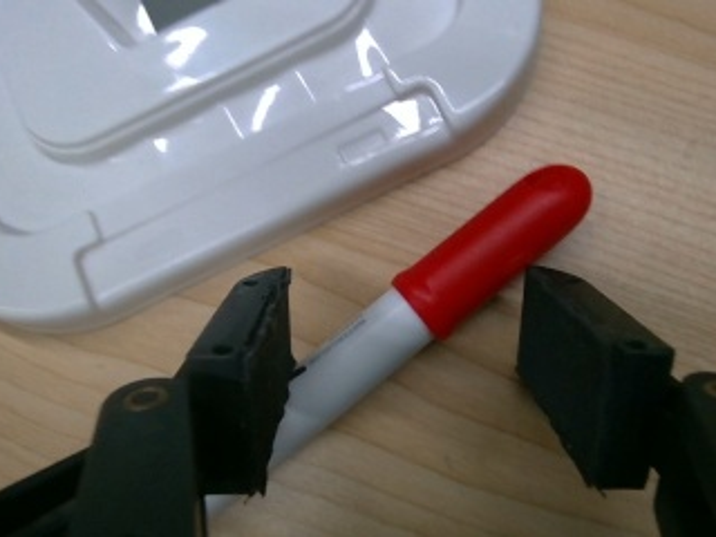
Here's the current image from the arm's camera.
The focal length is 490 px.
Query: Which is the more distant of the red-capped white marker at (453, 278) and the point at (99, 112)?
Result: That's the point at (99, 112).
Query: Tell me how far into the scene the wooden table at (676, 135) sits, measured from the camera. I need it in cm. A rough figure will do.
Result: Roughly 12 cm.
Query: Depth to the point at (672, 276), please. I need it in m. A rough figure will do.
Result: It's about 0.11 m away.
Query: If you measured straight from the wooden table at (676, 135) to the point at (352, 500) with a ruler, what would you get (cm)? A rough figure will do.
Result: Roughly 12 cm in a straight line.
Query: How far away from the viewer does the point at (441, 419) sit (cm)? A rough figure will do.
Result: Roughly 11 cm.
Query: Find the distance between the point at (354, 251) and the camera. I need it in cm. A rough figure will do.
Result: 12 cm, roughly.
